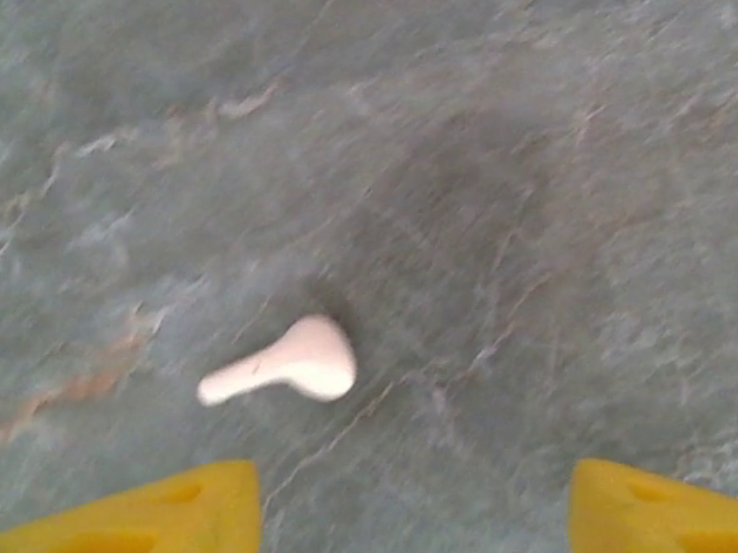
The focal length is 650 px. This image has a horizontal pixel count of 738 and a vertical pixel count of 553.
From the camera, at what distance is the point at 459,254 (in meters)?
0.127

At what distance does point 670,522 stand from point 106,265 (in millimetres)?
116

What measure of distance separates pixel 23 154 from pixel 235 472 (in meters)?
0.090

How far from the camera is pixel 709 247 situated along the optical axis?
0.391 ft

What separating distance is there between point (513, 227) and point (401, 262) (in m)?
0.023

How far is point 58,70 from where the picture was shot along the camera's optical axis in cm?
13.4

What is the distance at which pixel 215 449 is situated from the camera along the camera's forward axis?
0.143 meters

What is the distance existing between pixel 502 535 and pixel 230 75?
10.9cm

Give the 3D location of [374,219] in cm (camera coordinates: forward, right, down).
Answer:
(12.9, 0.1, -1.1)

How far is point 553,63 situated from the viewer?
0.118 metres

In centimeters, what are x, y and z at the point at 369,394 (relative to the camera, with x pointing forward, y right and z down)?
(13.5, 0.0, 2.4)

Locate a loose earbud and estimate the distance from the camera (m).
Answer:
[283,363], 0.130 m

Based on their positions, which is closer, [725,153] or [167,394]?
[725,153]

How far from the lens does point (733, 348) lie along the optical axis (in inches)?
4.79

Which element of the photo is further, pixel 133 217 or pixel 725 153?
pixel 133 217

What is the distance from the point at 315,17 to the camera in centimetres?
12.4

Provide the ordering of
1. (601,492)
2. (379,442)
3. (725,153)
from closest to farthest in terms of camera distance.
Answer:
(601,492) → (725,153) → (379,442)

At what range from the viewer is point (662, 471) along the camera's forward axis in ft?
0.420
